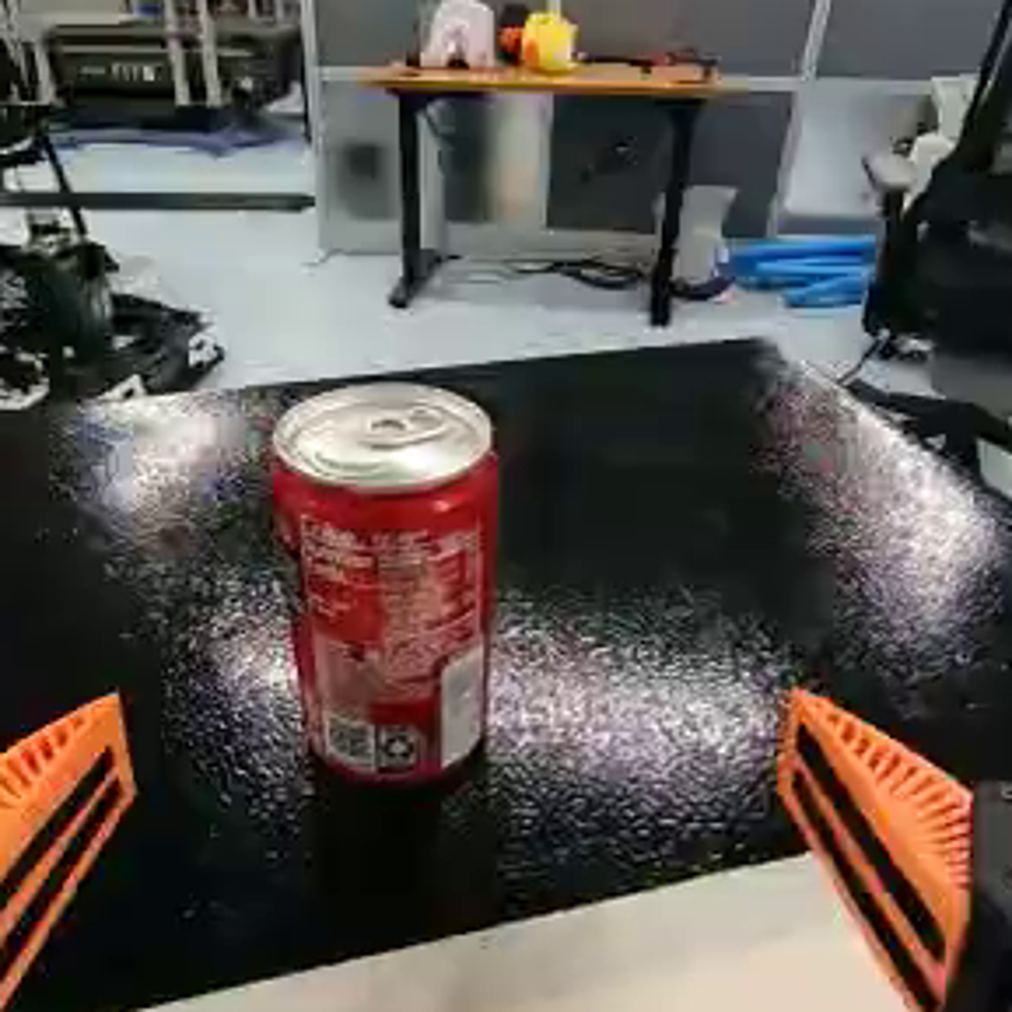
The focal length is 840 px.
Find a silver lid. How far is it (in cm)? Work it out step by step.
Position in the image: (379, 439)
Edge pixels: (274, 435), (491, 435)
Span in the image = 491 - 274 = 217 px
True span ≈ 5.6 cm
Distance = focal length * true span / span in the image = 840 * 5.6 / 217 = 21.7 cm
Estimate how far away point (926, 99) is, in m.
2.795
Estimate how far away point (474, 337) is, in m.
2.639
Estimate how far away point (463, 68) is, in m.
2.533
